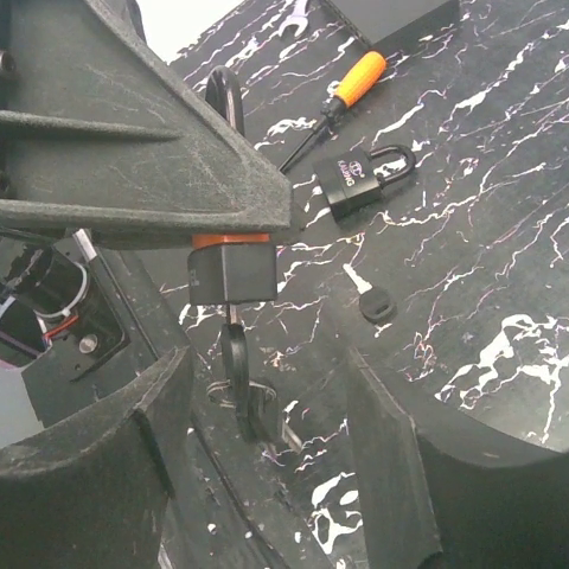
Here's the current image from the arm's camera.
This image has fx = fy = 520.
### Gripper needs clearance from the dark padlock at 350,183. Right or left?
Left.

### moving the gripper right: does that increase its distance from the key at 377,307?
No.

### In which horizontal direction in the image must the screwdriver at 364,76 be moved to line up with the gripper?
Left.

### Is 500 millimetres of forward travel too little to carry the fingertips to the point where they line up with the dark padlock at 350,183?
No.

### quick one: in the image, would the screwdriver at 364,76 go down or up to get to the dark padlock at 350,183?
Down.

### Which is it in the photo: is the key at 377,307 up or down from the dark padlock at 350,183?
Down.

